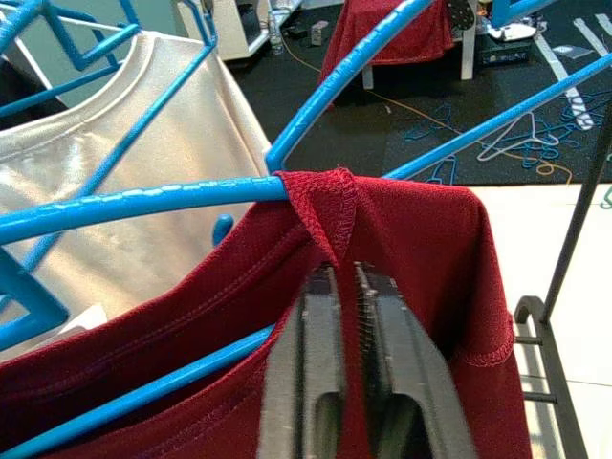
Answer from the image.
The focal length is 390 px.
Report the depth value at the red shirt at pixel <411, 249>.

12.1 cm

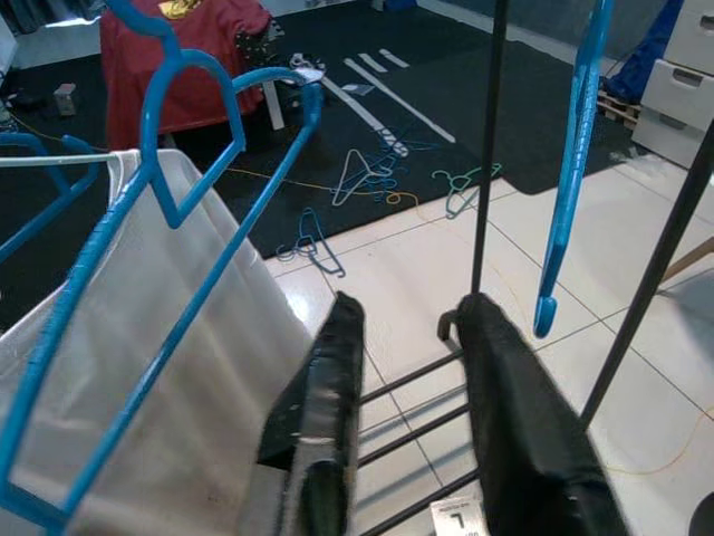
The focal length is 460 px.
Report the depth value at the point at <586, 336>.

102.6 cm

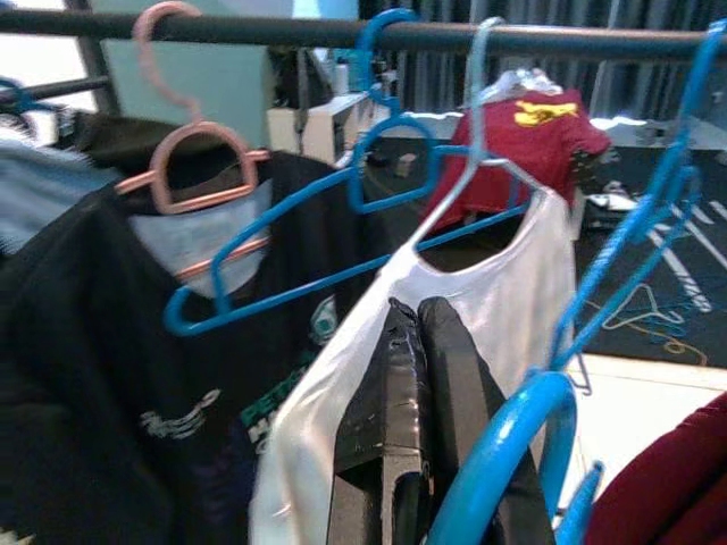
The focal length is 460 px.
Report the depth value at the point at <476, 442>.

6.1 cm

